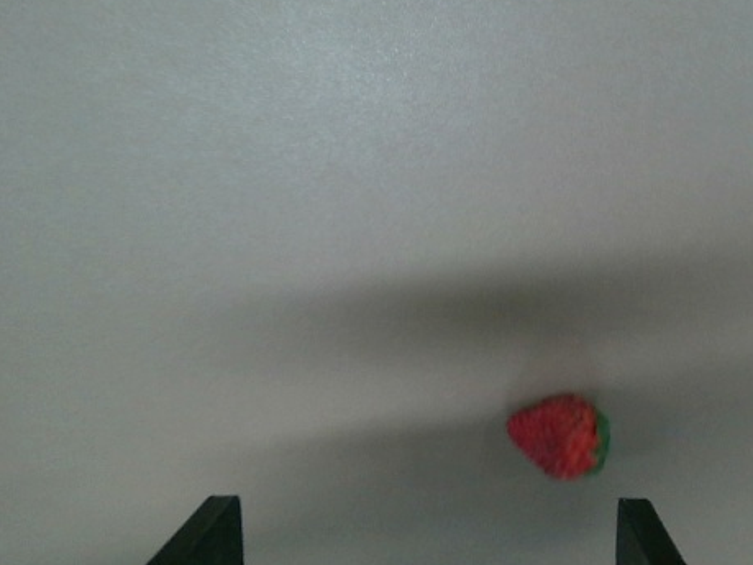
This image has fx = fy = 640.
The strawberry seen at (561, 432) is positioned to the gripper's right.
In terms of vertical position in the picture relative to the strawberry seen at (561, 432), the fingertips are further down.
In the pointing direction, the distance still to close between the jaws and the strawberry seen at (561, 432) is 70 mm.
